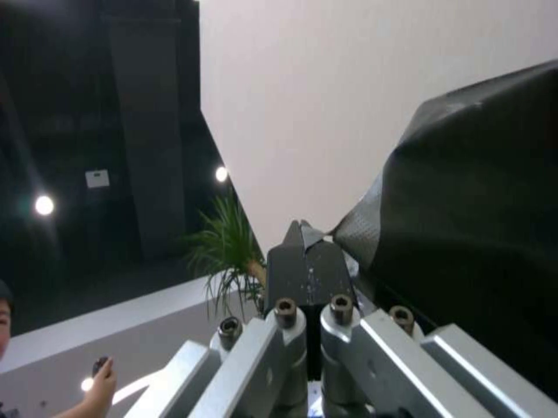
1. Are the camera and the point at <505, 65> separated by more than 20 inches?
no
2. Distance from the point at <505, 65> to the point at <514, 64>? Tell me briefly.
About 0.3 inches apart.
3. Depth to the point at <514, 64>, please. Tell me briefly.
I'd say 10.7 inches.
